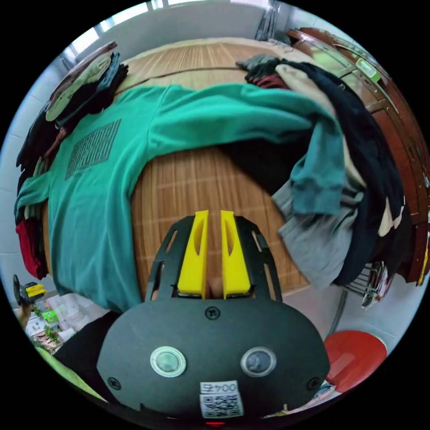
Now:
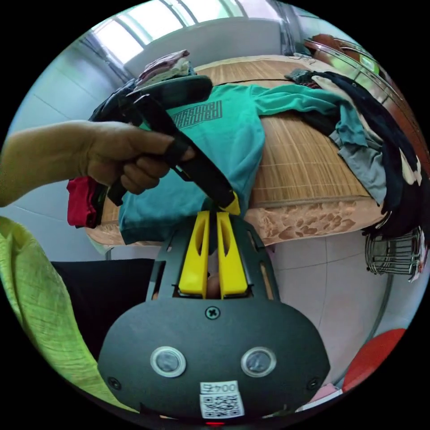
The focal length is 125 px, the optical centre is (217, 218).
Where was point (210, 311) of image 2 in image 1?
on the gripper
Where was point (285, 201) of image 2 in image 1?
hidden
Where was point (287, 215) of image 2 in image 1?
hidden
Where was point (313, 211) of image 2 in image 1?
hidden
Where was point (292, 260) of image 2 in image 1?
hidden
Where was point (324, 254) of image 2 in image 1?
hidden
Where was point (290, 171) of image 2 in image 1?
hidden
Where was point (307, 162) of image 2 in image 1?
[212, 253]
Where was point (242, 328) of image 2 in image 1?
on the gripper
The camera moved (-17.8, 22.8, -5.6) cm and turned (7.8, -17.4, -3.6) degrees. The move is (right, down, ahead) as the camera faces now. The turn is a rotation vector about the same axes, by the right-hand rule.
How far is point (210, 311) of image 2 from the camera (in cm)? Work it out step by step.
Match in image 1: it moves with the camera, so can't triangulate
Estimated depth: about 4.6 cm
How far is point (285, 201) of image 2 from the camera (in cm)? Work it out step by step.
Match in image 1: hidden, so can't triangulate
Estimated depth: about 24.8 cm
